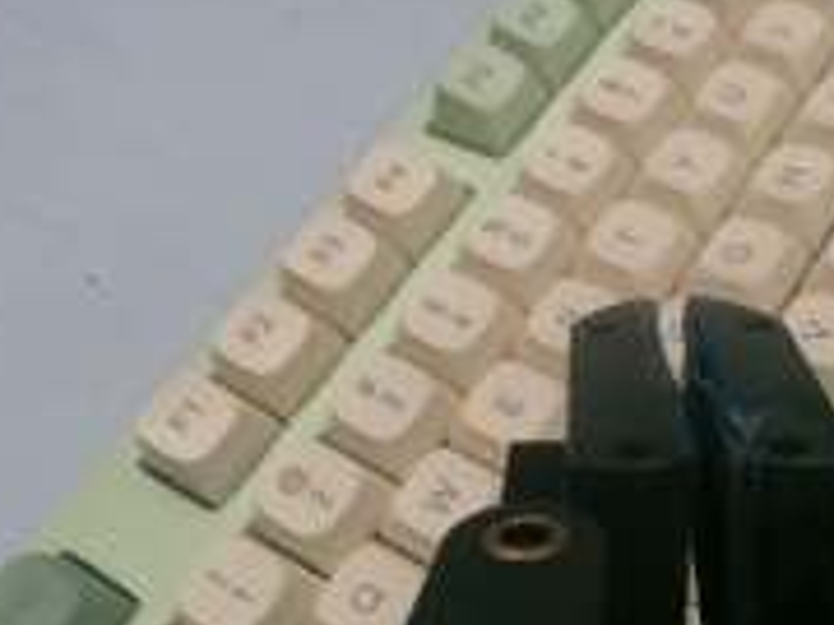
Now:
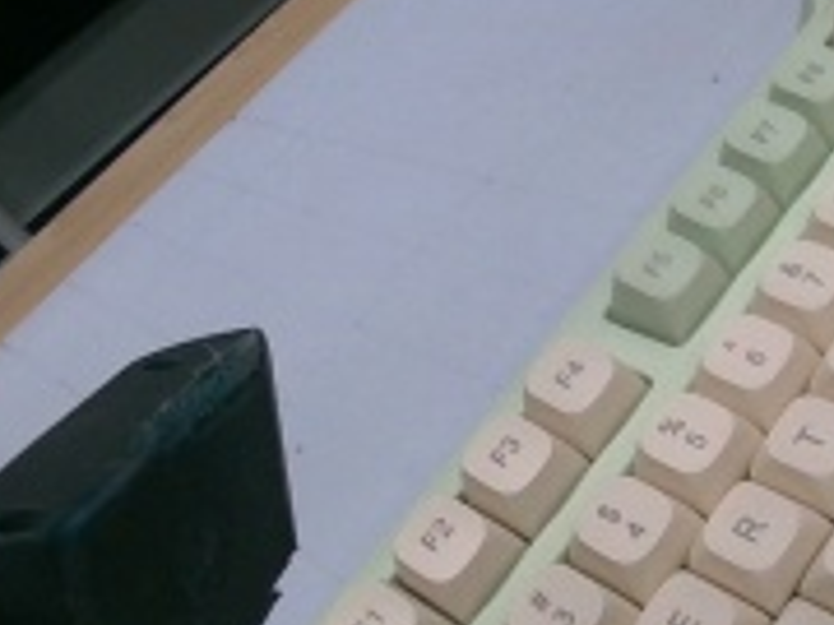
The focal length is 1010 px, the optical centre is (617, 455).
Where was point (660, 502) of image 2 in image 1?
[485, 295]
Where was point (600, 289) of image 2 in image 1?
[419, 107]
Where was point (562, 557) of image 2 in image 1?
[389, 349]
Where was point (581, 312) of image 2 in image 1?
[401, 127]
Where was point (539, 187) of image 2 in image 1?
[349, 22]
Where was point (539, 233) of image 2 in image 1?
[350, 68]
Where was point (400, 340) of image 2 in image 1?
[201, 171]
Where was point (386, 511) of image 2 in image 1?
[193, 339]
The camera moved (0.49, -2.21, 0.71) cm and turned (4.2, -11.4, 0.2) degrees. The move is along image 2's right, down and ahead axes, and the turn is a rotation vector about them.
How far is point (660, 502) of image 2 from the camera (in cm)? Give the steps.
Match in image 1: (485, 295)
Lens distortion: small
Corrected for the turn = (485, 295) rotated by (-4.2, 11.4, -0.2) degrees = (687, 371)
Parallax in y = 371 - 502 = -131 px
Pixels from centre = 371 - 455 = -84 px
Depth = (focal length × move down - pixels from centre × move ahead) / parallax = (1010 × (-2.21) - (-84) × 0.71) / (-131) = (-2232.1 - (-59.64)) / (-131) = -2172.46 / (-131) = 16.6 cm
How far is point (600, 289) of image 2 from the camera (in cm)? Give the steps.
Match in image 1: (419, 107)
Lens distortion: small
Corrected for the turn = (419, 107) rotated by (-4.2, 11.4, -0.2) degrees = (624, 194)
Parallax in y = 194 - 289 = -95 px
Pixels from centre = 194 - 455 = -261 px
Depth = (focal length × move down - pixels from centre × move ahead) / parallax = (1010 × (-2.21) - (-261) × 0.71) / (-95) = (-2232.1 - (-185.31)) / (-95) = -2046.79 / (-95) = 21.5 cm
